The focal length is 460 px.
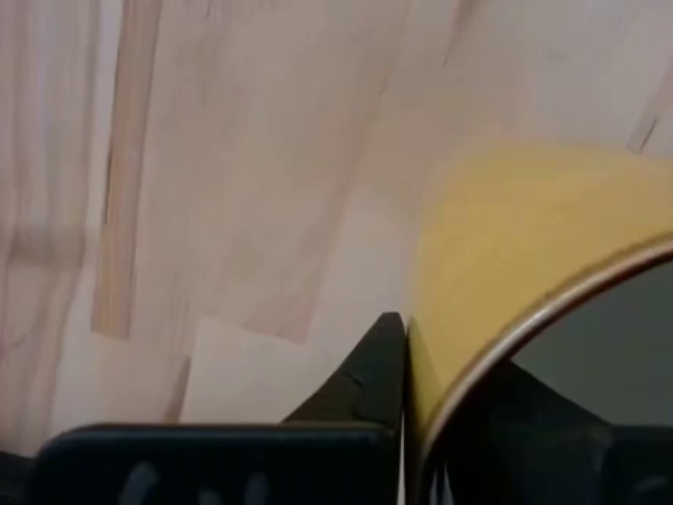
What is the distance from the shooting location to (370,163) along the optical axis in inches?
6.39

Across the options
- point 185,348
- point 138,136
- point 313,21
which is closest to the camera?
point 313,21

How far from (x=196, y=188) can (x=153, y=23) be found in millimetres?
55

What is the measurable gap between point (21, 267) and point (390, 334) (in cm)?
17.0

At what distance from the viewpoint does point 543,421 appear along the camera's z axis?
0.057 meters

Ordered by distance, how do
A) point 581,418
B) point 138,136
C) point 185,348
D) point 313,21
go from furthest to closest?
point 185,348 > point 138,136 > point 313,21 > point 581,418

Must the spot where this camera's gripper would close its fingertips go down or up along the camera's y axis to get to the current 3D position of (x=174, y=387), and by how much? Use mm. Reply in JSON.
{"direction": "down", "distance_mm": 40}

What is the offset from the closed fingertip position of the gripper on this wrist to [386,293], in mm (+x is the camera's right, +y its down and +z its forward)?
(-1, -4, 73)

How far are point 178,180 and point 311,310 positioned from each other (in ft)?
0.232

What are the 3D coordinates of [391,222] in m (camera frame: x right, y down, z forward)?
(0.021, -0.011, 0.170)

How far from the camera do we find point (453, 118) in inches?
6.04

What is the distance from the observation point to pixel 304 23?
0.484 ft

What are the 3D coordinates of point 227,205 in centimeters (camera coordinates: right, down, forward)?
(-4.0, -1.7, 17.4)

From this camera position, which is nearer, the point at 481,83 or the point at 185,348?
the point at 481,83

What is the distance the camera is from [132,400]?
0.701 feet

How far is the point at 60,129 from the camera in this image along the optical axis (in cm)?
17.0

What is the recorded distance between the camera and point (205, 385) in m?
0.207

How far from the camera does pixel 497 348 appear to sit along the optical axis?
0.060 m

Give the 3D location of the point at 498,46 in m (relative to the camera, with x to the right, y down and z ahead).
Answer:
(0.053, -0.067, 0.143)

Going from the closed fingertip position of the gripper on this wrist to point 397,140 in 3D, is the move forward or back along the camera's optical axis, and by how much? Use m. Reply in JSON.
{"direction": "forward", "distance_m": 0.051}

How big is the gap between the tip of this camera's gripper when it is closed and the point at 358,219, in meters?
0.072

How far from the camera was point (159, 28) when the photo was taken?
15.3 cm

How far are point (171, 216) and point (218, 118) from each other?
0.042 m

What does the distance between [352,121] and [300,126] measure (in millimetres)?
18

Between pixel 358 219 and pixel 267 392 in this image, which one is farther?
pixel 267 392

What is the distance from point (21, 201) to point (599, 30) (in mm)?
213
